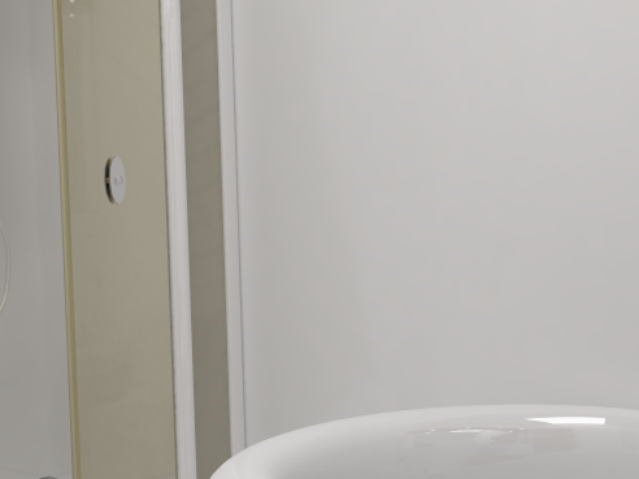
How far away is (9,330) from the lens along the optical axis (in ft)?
11.4

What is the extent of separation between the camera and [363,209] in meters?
2.71

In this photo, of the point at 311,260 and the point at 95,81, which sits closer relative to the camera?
the point at 95,81

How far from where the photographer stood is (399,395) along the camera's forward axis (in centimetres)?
266

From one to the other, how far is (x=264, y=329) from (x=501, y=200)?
79 cm

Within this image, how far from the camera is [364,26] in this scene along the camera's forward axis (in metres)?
2.69

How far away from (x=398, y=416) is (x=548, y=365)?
1.29 feet

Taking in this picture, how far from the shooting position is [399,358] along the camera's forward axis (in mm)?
2655

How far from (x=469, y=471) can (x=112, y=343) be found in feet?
3.05

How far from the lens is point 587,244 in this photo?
231 centimetres

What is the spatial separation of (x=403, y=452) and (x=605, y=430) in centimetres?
39

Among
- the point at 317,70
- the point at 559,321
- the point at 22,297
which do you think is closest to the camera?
the point at 559,321

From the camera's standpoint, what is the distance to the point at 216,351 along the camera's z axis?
2.91 meters

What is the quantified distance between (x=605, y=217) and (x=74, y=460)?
130 centimetres

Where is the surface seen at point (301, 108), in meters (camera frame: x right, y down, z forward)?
(-0.04, -0.32, 2.83)

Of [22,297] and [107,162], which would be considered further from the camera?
[22,297]

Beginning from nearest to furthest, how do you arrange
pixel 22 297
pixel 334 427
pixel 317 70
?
pixel 334 427, pixel 317 70, pixel 22 297

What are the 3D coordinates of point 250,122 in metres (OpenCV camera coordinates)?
(-0.17, -0.29, 2.95)

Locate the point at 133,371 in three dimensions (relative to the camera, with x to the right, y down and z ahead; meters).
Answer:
(-0.43, 0.31, 2.71)

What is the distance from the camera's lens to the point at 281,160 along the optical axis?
288cm

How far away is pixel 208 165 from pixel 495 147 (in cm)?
78

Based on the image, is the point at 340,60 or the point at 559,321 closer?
the point at 559,321

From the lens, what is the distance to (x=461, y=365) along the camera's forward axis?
8.32 ft
